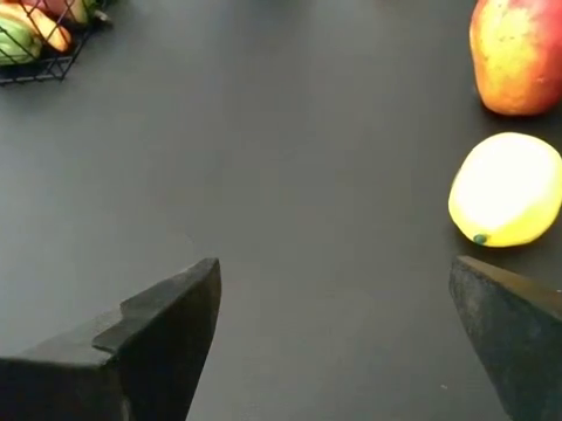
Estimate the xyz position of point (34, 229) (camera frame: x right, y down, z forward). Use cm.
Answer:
(-19.0, 1.5, 30.1)

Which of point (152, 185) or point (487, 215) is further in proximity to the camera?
point (152, 185)

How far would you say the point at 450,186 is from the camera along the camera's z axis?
0.787ft

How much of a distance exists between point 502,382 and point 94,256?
0.866 ft

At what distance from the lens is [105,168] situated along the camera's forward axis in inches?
12.61

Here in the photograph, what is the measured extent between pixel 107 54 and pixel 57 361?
440 mm

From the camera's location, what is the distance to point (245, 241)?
9.94 inches

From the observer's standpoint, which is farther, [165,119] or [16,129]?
[16,129]

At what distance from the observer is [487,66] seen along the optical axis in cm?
22.9

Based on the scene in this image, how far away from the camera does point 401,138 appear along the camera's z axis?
27.0cm

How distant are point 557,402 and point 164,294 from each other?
0.078 m

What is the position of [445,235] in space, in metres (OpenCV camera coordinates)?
(0.099, 0.015, 0.223)

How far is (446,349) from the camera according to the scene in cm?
19.0

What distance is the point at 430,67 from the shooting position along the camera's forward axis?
0.302 meters

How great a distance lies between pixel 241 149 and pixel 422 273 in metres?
0.163

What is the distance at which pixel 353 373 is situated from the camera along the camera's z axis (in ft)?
0.637

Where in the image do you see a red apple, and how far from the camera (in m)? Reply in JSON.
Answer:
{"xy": [542, 53], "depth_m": 0.203}

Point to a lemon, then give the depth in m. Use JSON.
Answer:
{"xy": [508, 191], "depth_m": 0.182}

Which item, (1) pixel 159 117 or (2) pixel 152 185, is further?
(1) pixel 159 117
